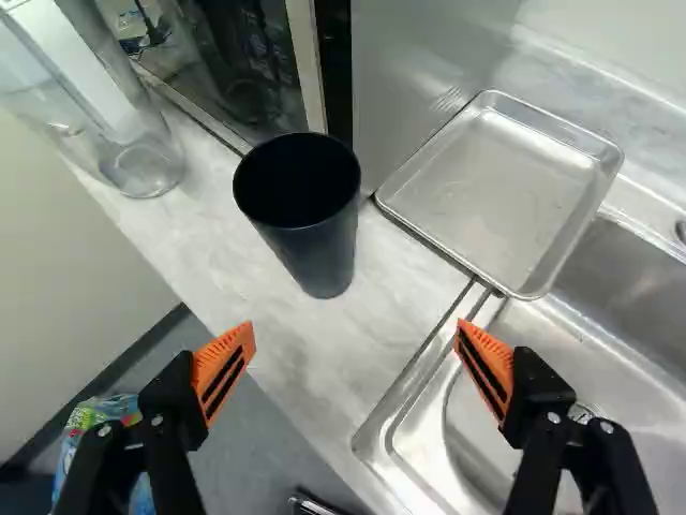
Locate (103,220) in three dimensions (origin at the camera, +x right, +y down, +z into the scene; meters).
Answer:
(-0.675, -0.130, 0.681)

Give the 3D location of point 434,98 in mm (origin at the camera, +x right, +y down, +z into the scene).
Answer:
(99, -207, 310)

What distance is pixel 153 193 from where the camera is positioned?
14.94 inches

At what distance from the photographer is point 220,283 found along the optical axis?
0.33 m

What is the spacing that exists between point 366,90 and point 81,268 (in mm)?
944

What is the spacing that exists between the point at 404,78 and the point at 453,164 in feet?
0.66

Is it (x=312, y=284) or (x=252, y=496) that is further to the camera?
(x=252, y=496)

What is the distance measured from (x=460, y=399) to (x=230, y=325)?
40.0cm

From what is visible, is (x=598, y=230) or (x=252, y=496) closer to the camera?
(x=598, y=230)

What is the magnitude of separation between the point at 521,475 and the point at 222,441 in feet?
3.76

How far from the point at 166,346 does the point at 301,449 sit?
2.380 feet

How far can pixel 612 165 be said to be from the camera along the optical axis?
374mm

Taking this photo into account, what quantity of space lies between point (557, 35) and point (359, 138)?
0.41 meters

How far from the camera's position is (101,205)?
14.86 inches

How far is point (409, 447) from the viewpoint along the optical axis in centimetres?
26.8

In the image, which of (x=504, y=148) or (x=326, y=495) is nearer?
(x=504, y=148)

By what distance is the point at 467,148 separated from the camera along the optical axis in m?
0.41

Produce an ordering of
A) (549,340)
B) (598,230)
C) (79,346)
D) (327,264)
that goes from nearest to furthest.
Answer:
(327,264) → (598,230) → (549,340) → (79,346)

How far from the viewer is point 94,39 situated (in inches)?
8.69

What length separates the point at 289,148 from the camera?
202 mm

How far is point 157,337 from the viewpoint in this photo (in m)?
1.10

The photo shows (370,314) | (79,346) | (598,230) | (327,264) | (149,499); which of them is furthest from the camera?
(79,346)

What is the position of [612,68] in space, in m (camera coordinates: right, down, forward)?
(0.377, -0.291, 0.354)
